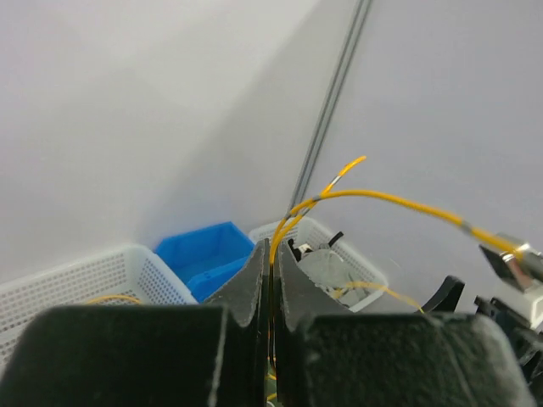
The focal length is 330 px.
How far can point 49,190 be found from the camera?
592 mm

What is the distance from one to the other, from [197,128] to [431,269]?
65.1 centimetres

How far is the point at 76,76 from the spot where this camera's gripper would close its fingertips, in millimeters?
542

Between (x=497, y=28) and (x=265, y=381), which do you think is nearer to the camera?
(x=265, y=381)

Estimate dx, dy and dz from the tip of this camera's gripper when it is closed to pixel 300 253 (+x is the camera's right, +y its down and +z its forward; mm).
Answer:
(77, 130, 873)

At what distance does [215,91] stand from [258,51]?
12.9 cm

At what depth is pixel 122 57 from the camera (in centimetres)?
55.4

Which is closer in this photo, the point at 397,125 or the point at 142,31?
the point at 142,31

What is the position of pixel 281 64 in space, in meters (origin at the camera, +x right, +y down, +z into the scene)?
(0.012, -0.327, 0.773)

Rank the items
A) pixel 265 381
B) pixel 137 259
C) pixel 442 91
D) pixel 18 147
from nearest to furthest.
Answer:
pixel 265 381 < pixel 18 147 < pixel 442 91 < pixel 137 259

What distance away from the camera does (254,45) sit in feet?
2.30

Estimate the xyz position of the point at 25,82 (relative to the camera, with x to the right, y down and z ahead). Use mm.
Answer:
(-373, -182, 488)

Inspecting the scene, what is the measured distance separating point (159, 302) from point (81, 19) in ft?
1.82

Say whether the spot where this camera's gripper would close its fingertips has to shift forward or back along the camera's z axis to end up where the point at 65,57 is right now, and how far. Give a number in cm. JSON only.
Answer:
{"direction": "forward", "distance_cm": 35.4}

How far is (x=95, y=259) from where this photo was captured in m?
0.71

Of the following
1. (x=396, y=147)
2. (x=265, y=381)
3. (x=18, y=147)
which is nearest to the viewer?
(x=265, y=381)

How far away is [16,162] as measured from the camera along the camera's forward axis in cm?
53.4

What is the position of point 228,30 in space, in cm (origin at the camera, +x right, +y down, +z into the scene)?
(-9.3, -34.1, 64.6)

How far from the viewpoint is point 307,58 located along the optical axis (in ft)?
2.68

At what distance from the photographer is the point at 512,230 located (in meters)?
0.67

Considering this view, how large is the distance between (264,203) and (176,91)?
462 millimetres

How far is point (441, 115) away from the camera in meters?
0.74

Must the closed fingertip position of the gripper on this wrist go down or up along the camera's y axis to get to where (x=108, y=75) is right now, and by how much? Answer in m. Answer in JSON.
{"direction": "up", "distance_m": 0.237}

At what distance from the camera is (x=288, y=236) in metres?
1.05

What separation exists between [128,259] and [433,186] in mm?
736

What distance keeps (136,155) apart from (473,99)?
2.306 feet

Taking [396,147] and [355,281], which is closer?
[396,147]
